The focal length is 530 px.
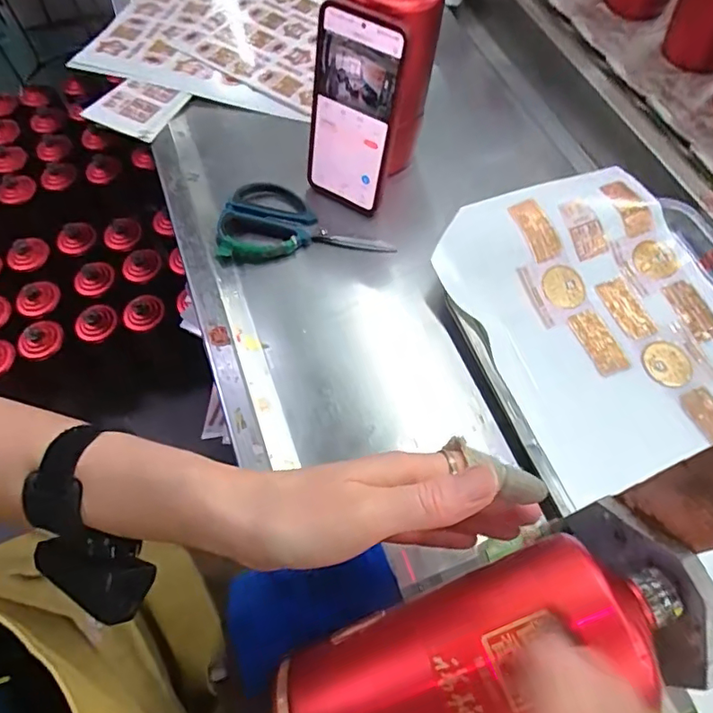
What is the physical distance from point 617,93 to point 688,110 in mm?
85

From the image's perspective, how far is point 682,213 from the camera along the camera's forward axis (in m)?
0.494

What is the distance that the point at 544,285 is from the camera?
1.546ft

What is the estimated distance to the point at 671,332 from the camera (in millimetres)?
458

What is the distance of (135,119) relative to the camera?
1.872ft

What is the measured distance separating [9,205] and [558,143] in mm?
1072

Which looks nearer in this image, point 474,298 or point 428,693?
point 428,693

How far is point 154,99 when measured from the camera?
0.581m

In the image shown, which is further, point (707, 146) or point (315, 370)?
point (707, 146)

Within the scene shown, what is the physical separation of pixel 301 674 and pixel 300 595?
65 millimetres

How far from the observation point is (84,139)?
3.656ft

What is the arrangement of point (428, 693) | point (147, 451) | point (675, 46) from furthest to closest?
point (675, 46) → point (147, 451) → point (428, 693)

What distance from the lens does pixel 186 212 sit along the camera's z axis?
1.691ft

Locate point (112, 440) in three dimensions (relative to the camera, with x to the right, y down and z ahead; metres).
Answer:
(-0.129, 0.044, 0.278)

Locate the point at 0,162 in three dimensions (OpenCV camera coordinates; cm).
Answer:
(-77.0, -42.1, 113.7)

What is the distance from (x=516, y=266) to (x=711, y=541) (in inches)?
11.12

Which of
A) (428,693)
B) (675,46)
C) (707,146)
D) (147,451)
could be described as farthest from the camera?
(675,46)

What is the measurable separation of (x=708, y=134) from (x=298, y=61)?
1.524 feet

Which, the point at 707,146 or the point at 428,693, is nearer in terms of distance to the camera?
the point at 428,693

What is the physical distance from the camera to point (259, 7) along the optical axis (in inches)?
27.10

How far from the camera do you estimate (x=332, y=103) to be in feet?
1.511

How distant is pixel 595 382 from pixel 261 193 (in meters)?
0.354

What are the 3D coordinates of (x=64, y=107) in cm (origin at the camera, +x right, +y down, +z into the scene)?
(-67.5, -57.5, 121.3)
